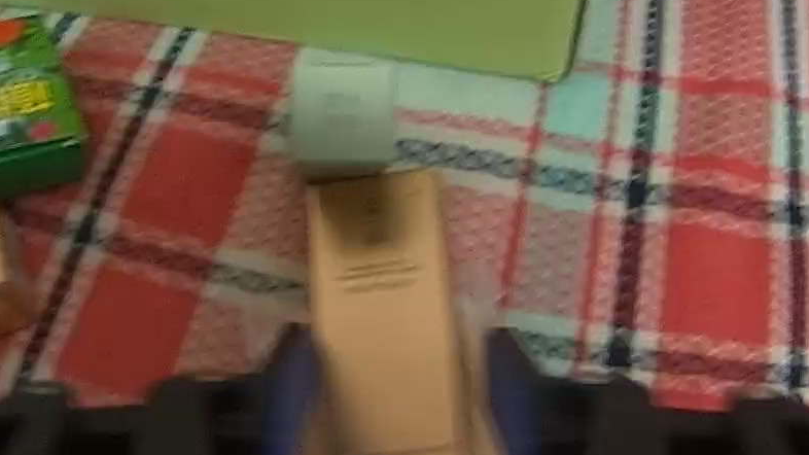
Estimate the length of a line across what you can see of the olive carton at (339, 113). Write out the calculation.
Physical size ≈ 2.3 cm
Opposite edges: (288, 113), (393, 113)
Apparent size = 393 - 288 = 105 px
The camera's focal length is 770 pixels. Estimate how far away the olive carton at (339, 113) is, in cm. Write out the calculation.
Depth = focal length · physical size / apparent size = 770 · 2.3 / 105 = 16.9 cm
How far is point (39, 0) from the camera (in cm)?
25.6
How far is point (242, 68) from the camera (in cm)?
24.3
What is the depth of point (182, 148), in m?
0.227
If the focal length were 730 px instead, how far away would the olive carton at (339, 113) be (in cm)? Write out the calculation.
Depth = focal length · physical size / apparent size = 730 · 2.3 / 105 = 16.0 cm
